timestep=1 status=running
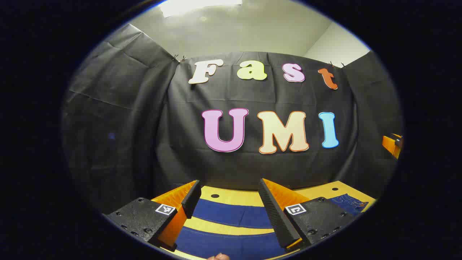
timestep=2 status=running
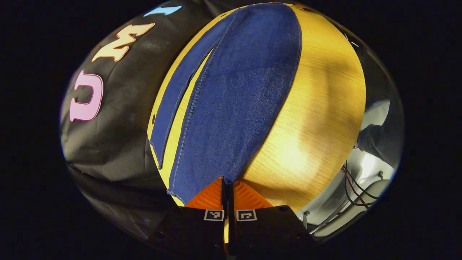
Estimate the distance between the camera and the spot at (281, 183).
104 millimeters
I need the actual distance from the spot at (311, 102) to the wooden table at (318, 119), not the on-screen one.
20 millimeters
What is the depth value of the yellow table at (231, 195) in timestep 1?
636 millimeters
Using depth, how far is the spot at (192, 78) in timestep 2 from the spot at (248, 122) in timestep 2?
218 millimeters
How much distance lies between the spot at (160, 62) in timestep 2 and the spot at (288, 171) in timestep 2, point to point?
727 millimeters
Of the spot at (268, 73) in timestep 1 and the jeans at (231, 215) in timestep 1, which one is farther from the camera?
The spot at (268, 73) in timestep 1
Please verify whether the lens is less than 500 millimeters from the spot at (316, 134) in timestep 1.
No
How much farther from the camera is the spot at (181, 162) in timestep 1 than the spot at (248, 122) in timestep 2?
667 millimeters
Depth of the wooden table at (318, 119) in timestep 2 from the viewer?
88 millimeters
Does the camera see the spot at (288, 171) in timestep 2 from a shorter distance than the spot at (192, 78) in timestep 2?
Yes
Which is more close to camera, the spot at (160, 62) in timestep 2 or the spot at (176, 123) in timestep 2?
The spot at (176, 123) in timestep 2
